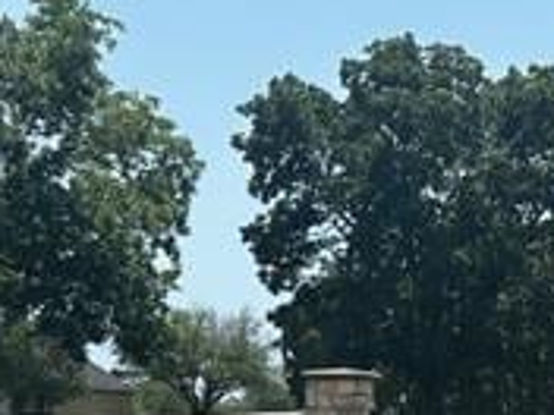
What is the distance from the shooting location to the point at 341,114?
48.7 meters

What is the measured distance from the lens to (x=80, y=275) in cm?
3044

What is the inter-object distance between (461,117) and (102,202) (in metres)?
19.6

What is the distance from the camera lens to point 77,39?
30.9m

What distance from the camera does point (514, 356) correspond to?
152 feet

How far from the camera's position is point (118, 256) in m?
30.6

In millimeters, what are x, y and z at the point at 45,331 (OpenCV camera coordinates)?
(-4367, 2408, 30952)

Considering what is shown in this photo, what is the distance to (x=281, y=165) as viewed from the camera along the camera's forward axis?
1933 inches

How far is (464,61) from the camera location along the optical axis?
48731 millimetres

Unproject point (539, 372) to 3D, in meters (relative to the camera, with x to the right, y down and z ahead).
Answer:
(7.56, 4.79, 44.28)

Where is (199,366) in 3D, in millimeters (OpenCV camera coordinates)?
(-3865, 8189, 81275)

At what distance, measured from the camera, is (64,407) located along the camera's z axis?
244ft

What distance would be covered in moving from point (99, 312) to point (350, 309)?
17632mm

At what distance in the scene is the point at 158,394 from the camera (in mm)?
78449

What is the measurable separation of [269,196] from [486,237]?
709 cm
